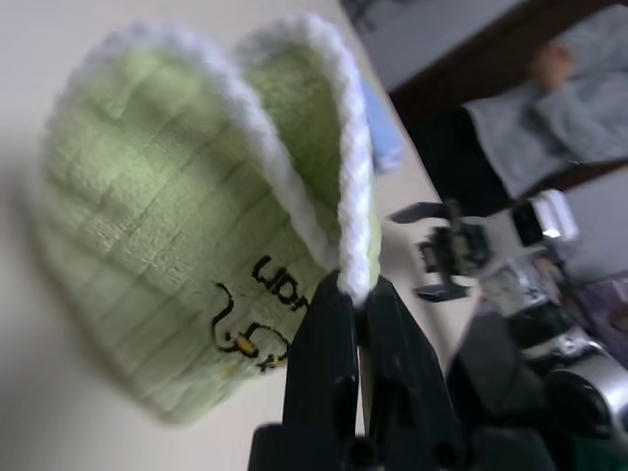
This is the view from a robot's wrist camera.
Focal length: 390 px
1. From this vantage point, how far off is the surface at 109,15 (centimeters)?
The surface at 109,15 is at a depth of 31 cm.
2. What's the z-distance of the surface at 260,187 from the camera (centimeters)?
The distance from the camera to the surface at 260,187 is 14 cm.
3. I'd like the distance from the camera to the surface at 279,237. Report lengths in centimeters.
Along the camera's viewing axis, the surface at 279,237 is 14 cm out.
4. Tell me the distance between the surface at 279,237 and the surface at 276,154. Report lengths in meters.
The straight-line distance between the surface at 279,237 and the surface at 276,154 is 0.03 m.
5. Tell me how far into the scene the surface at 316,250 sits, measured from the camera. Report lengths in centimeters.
Seen from the camera, the surface at 316,250 lies at a depth of 13 cm.
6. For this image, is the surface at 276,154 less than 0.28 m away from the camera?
yes
